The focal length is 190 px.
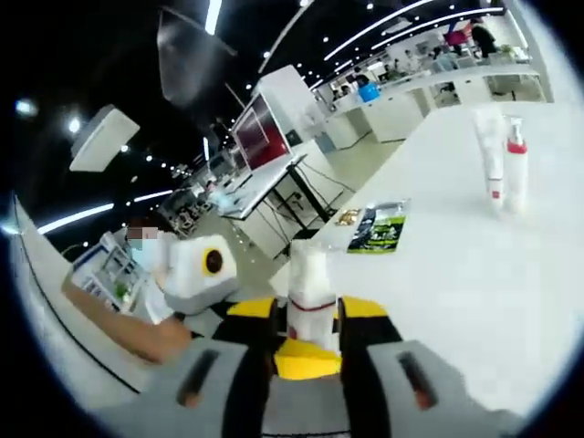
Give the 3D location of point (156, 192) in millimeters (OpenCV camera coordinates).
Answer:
(-4150, -585, 4164)

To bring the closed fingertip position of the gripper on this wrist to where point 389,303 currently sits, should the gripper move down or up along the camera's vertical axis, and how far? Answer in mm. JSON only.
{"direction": "down", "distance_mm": 82}

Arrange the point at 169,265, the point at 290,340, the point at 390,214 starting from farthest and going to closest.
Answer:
the point at 390,214, the point at 169,265, the point at 290,340

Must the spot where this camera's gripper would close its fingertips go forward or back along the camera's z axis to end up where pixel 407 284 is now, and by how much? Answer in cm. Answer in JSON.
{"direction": "forward", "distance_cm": 12.7}

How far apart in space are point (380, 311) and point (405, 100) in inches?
114.17

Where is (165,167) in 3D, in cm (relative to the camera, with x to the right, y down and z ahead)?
(-386.7, -129.2, 418.7)

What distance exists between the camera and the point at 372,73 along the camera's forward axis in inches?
164.28

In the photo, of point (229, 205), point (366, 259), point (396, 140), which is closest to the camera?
point (366, 259)

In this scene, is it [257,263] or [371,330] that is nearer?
[371,330]

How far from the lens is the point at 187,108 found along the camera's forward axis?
65.9cm

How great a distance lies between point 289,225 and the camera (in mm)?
2046

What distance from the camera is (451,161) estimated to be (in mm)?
397

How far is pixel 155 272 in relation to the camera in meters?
0.126

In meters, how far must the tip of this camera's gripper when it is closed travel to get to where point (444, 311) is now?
0.199

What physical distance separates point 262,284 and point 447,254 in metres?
1.821

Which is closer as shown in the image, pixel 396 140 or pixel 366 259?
pixel 366 259

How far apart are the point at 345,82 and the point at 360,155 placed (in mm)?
3357

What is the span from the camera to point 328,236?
48.3 centimetres

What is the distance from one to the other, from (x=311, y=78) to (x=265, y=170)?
5459 mm

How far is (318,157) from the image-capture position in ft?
6.811

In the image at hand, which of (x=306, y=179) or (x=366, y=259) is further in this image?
(x=306, y=179)

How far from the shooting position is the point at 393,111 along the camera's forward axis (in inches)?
91.41

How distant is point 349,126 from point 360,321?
403.7 centimetres

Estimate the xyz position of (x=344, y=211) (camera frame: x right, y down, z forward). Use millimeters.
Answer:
(113, -7, 534)

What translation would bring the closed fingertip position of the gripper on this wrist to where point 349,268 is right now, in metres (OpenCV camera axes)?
(0.077, 0.052, 0.229)

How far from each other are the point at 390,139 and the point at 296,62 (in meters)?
3.599

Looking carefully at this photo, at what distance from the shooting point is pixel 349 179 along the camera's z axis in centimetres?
255.2
